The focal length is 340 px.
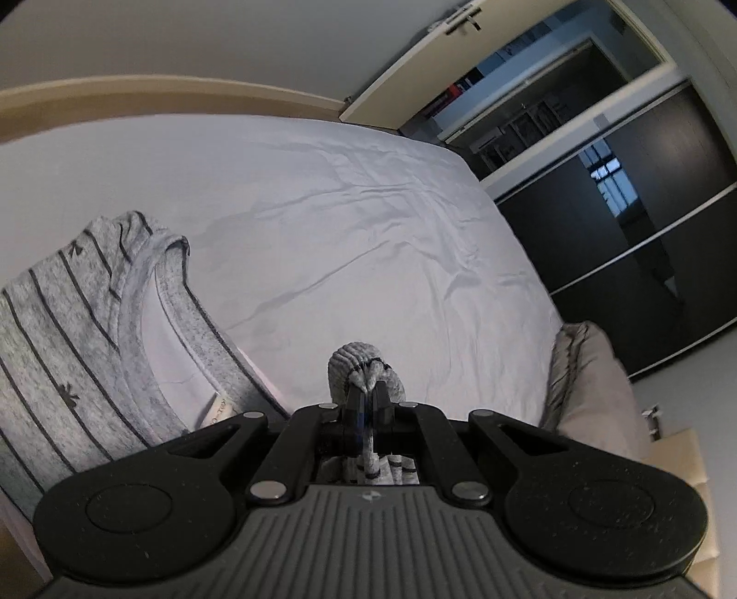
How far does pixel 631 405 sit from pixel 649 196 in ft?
5.25

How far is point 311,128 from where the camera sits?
60.2 centimetres

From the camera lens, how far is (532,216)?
7.194 feet

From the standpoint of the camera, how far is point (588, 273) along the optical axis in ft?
6.86

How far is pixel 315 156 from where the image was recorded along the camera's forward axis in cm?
56.3

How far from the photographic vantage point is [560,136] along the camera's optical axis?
183.6 centimetres

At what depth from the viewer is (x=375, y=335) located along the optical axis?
1.543 ft

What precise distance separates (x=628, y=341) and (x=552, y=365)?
1661mm

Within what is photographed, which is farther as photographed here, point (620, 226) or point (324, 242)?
point (620, 226)

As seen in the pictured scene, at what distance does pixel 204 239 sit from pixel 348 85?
67.90 inches

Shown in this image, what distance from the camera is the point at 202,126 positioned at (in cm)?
40.3

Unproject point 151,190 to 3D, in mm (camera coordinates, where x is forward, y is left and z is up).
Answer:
(314, 245, 130)

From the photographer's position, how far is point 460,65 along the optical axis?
71.91 inches

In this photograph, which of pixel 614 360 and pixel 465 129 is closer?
pixel 614 360

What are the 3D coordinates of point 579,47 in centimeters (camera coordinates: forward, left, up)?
(215.4, -205.5, 255.2)

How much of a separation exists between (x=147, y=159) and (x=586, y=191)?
2.46 meters

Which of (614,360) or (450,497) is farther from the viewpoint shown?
(614,360)

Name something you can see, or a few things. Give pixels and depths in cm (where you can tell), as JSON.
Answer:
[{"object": "open door", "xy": [428, 60], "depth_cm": 160.2}, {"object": "grey striped shirt", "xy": [64, 341]}, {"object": "light sheet", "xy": [346, 221], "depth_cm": 54.0}, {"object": "dark wardrobe", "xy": [645, 257], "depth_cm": 181.9}]
